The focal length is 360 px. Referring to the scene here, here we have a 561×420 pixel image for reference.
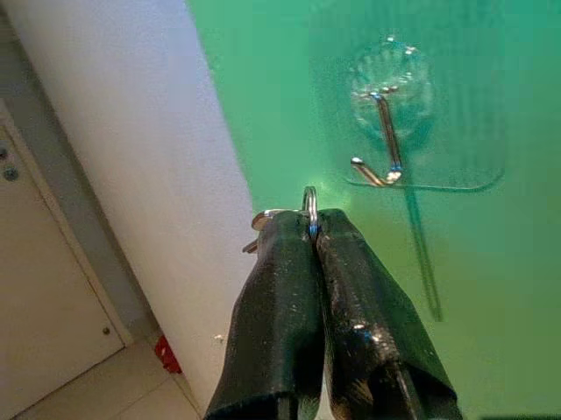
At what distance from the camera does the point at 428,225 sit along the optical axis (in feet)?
0.354

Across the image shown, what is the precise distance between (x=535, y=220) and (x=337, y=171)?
62 mm

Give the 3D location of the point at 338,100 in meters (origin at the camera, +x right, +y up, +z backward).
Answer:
(0.019, 0.035, -0.116)

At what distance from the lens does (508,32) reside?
73 millimetres

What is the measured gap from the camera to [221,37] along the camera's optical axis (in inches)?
6.30

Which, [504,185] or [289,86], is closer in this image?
[504,185]

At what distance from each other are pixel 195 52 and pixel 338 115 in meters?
0.111

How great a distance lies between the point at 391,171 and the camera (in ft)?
0.366

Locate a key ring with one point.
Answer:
[308, 209]

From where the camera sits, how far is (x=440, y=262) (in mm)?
110

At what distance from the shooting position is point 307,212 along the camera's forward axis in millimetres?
106

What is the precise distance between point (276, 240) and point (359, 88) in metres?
0.058

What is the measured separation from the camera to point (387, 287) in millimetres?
67

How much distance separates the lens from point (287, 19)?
11.9cm

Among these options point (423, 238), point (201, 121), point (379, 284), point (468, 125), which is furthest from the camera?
point (201, 121)

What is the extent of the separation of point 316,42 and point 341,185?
49 mm

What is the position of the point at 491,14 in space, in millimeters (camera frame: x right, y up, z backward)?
(44, 40, -74)

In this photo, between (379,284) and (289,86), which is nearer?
(379,284)
